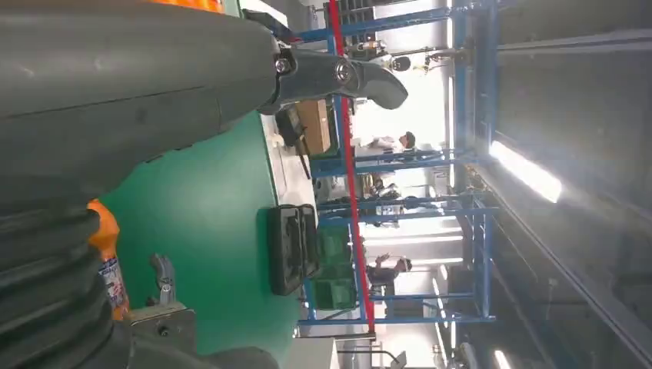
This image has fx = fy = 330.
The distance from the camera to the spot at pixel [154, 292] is 45.3 cm.
